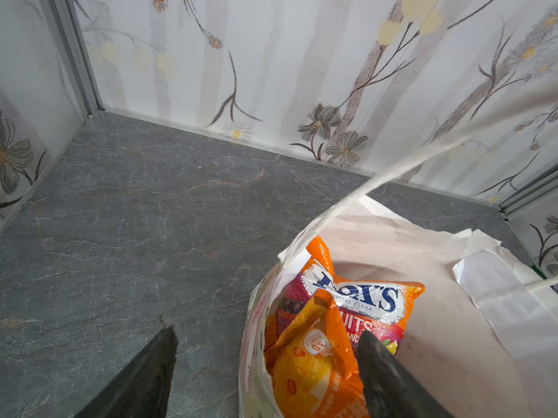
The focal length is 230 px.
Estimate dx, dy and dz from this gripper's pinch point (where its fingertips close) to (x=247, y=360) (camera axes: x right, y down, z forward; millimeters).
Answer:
(-12, 30, 37)

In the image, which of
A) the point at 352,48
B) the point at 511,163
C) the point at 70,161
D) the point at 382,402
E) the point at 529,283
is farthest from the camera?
the point at 511,163

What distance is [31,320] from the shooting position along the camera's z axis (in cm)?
26.2

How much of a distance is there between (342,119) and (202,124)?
13.06 inches

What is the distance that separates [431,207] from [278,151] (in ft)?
1.411

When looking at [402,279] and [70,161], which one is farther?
[70,161]

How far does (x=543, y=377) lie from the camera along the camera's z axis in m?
0.184

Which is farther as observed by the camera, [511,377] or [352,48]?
[352,48]

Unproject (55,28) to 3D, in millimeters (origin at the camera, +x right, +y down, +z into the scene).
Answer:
(-369, -278, 363)

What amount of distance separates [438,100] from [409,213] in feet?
0.807

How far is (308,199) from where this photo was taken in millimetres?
516

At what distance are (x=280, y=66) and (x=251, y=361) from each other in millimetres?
485

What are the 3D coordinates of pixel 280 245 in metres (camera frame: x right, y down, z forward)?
(0.001, 0.061, 0.429)

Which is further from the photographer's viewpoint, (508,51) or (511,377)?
(508,51)

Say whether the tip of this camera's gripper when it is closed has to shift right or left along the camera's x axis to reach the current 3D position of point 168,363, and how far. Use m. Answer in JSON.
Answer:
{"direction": "left", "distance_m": 0.036}

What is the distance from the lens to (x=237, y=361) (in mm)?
309

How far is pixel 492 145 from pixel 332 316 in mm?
750

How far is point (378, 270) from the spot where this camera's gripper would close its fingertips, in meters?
0.177

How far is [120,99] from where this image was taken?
0.488 meters

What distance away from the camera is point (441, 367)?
0.238m

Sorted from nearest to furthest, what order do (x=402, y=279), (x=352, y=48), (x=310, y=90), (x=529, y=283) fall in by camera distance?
(x=529, y=283) < (x=402, y=279) < (x=352, y=48) < (x=310, y=90)

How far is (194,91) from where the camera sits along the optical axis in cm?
48.9

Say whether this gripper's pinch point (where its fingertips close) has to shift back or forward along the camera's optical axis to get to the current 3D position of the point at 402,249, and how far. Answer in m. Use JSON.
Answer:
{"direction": "forward", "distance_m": 0.124}

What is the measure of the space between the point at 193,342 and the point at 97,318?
0.122m

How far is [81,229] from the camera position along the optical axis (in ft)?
1.089

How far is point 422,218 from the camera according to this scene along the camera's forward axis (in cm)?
60.8

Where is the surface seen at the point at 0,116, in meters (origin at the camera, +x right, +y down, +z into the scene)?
(-0.398, -0.123, 0.311)
